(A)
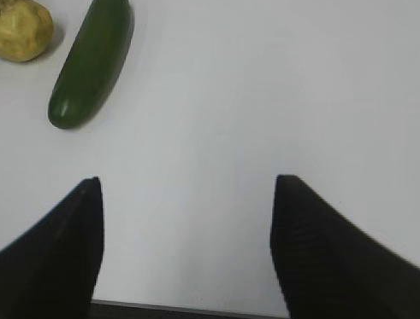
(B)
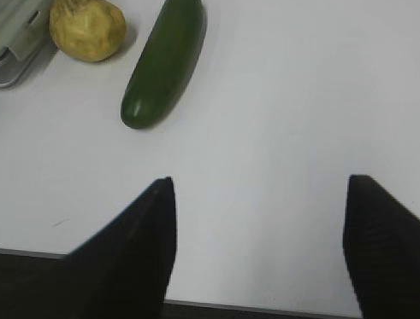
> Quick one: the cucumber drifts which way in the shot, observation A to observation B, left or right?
right
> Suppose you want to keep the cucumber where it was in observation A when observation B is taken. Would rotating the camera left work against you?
yes
